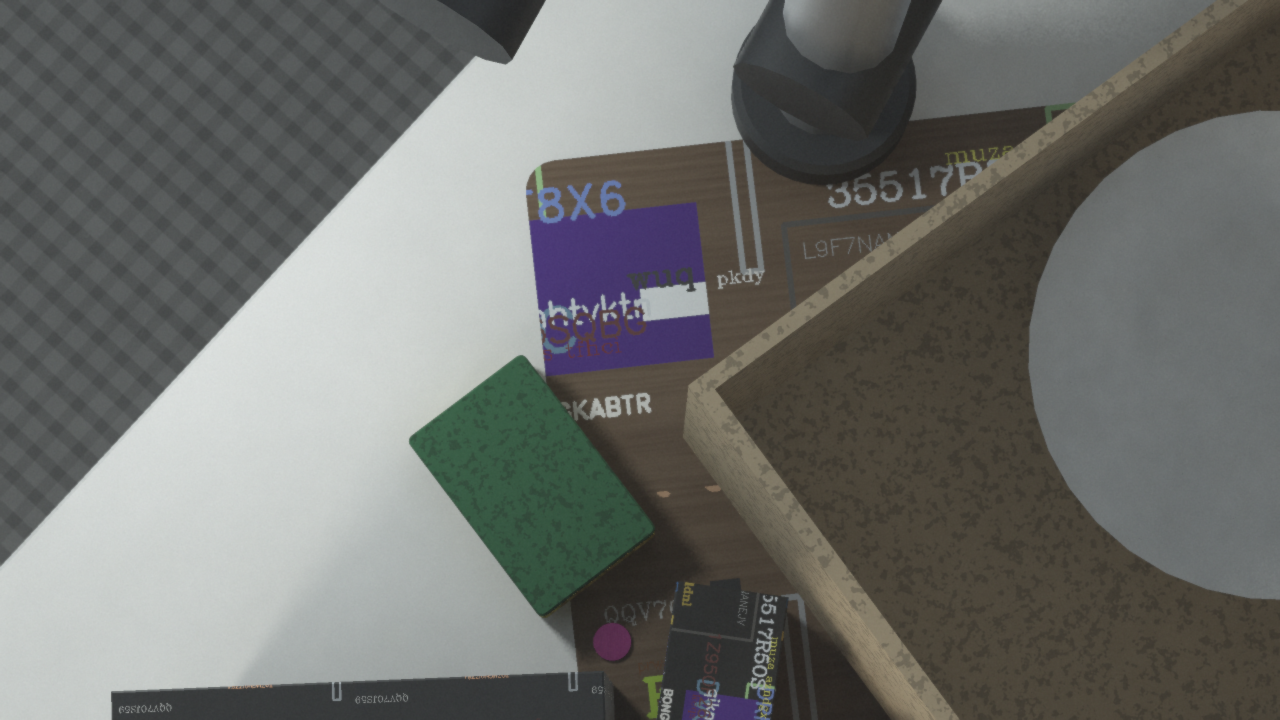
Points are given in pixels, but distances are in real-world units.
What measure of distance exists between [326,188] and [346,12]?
140 mm

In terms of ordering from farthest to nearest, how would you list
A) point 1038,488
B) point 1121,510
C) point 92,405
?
point 92,405, point 1038,488, point 1121,510

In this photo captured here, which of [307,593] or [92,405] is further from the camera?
[92,405]

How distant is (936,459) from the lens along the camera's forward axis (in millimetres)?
1457

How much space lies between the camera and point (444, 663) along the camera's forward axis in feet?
4.753

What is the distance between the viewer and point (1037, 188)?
1424 mm

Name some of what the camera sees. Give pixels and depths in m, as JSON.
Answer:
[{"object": "sponge", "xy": [532, 486], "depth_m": 1.429}]

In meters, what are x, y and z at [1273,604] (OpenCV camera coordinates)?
(0.315, 0.122, 1.447)

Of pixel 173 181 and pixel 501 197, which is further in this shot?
pixel 173 181

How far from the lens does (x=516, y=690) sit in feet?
3.742

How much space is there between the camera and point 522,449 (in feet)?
4.696

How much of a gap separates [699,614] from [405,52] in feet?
3.296

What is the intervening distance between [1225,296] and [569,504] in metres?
0.332

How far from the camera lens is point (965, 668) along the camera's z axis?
144.4 centimetres

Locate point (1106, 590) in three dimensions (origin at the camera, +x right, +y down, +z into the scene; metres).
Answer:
(0.232, 0.115, 1.449)

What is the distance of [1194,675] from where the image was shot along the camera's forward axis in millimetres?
1443

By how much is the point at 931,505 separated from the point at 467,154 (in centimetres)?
29.5

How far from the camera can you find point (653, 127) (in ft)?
4.866
